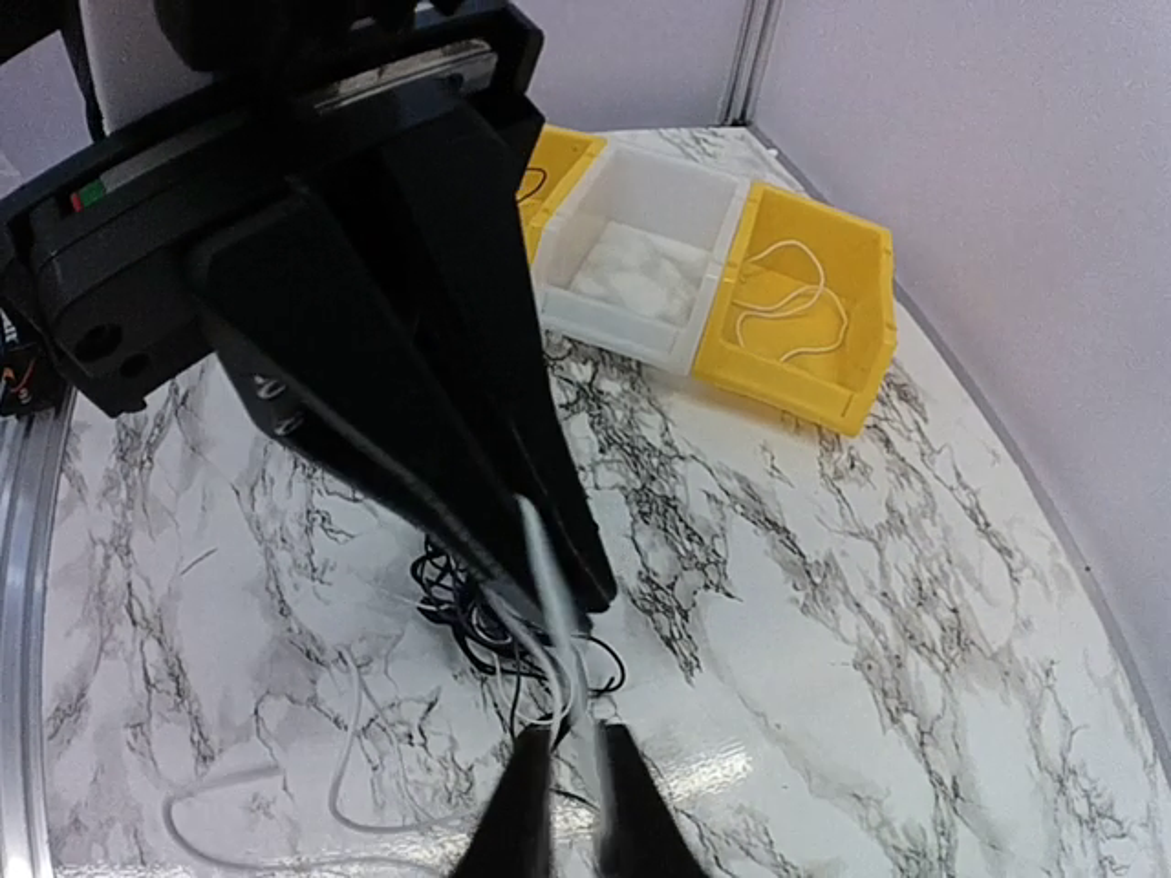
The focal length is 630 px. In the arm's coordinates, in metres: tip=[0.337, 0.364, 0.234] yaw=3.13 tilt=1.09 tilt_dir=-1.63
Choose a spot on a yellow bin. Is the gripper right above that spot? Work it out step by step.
Yellow bin: pixel (827, 388)
Spot straight below the gripper: (529, 807)
Error right in the picture ~ 0.184 m
Error up in the picture ~ 0.236 m
Picture right, in the arm's axes = (cos(yaw), sin(yaw)) = (cos(3.13), sin(3.13)) = (-1.000, 0.012)
Picture up, in the arm's axes = (-sin(yaw), cos(yaw)) = (-0.012, -1.000)
Move = error right * picture right + error up * picture up = 0.184 * (-1.000, 0.012) + 0.236 * (-0.012, -1.000) = (-0.187, -0.234) m
New position = tip + move = (0.337, 0.364) + (-0.187, -0.234) = (0.150, 0.130) m
Length of the move = sqrt((-0.187)**2 + (-0.234)**2) = 0.300 m
Lined up (within 0.02 m)? 0.300 >= 0.02, so no
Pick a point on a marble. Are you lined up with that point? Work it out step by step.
Marble: pixel (880, 686)
Spot straight below the gripper: (529, 807)
Error right in the picture ~ 0.200 m
Error up in the picture ~ 0.053 m
Picture right, in the arm's axes = (cos(yaw), sin(yaw)) = (cos(3.13), sin(3.13)) = (-1.000, 0.012)
Picture up, in the arm's axes = (-sin(yaw), cos(yaw)) = (-0.012, -1.000)
Move = error right * picture right + error up * picture up = 0.200 * (-1.000, 0.012) + 0.053 * (-0.012, -1.000) = (-0.201, -0.051) m
New position = tip + move = (0.337, 0.364) + (-0.201, -0.051) = (0.136, 0.313) m
Length of the move = sqrt((-0.201)**2 + (-0.051)**2) = 0.207 m
Lined up (within 0.02 m)? 0.207 >= 0.02, so no
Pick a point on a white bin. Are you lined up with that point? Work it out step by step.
White bin: pixel (628, 269)
Spot straight below the gripper: (529, 807)
Error right in the picture ~ 0.069 m
Error up in the picture ~ 0.386 m
Picture right, in the arm's axes = (cos(yaw), sin(yaw)) = (cos(3.13), sin(3.13)) = (-1.000, 0.012)
Picture up, in the arm's axes = (-sin(yaw), cos(yaw)) = (-0.012, -1.000)
Move = error right * picture right + error up * picture up = 0.069 * (-1.000, 0.012) + 0.386 * (-0.012, -1.000) = (-0.074, -0.385) m
New position = tip + move = (0.337, 0.364) + (-0.074, -0.385) = (0.263, -0.021) m
Length of the move = sqrt((-0.074)**2 + (-0.385)**2) = 0.392 m
Lined up (within 0.02 m)? 0.392 >= 0.02, so no
